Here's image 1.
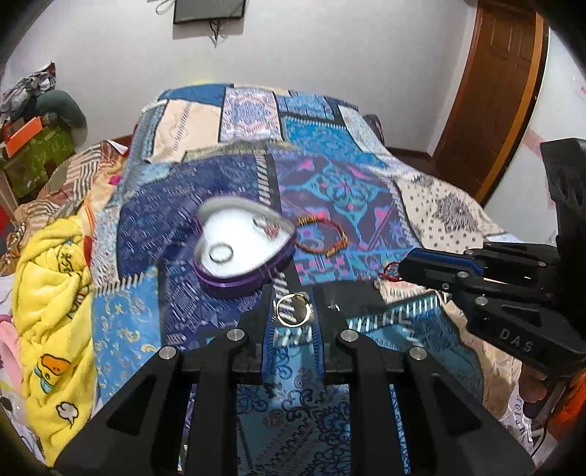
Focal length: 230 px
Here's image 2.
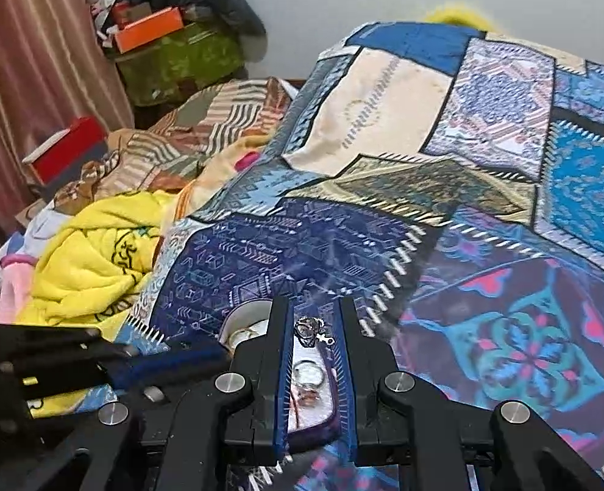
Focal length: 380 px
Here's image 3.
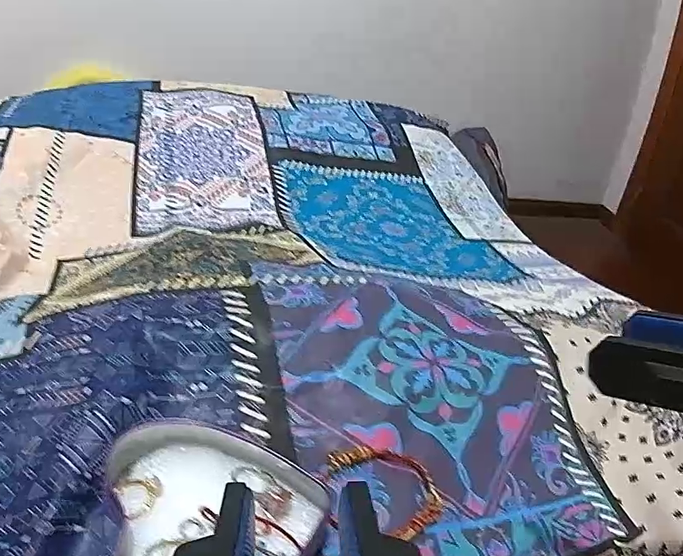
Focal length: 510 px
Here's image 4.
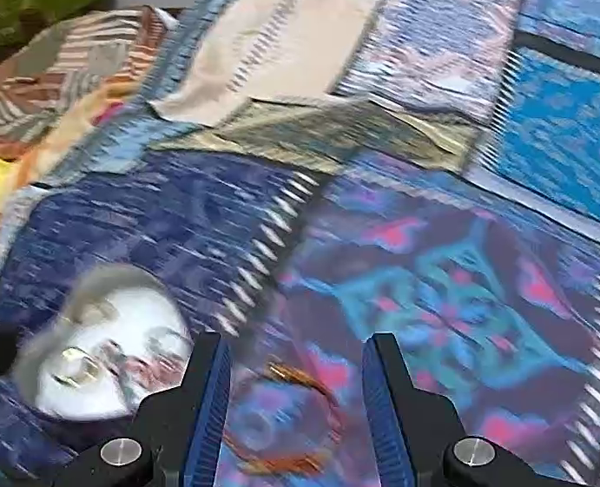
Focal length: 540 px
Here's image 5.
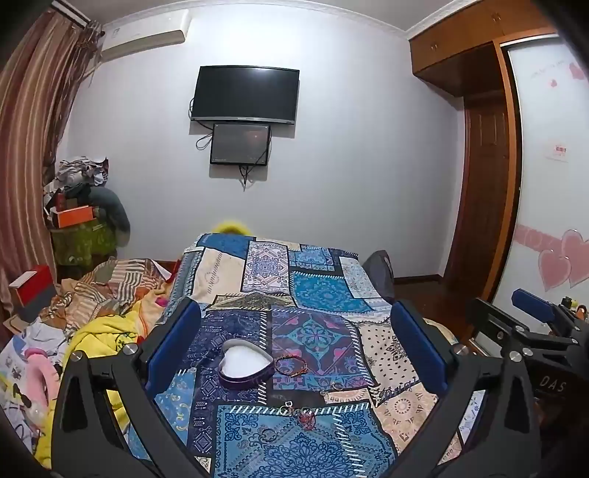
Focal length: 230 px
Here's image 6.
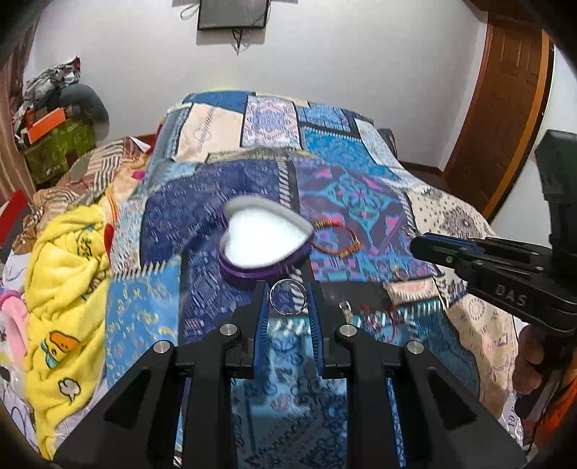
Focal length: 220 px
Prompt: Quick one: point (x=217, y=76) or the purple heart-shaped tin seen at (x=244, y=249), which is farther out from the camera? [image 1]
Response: point (x=217, y=76)

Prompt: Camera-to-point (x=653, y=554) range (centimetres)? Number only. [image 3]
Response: 23.1

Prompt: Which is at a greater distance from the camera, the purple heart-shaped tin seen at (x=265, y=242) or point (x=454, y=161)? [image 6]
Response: point (x=454, y=161)

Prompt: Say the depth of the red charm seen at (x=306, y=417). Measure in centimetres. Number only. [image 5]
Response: 26.3

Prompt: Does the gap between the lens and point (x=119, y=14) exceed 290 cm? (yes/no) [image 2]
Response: No.

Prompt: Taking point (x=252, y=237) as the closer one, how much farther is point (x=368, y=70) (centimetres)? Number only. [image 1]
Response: 100.8

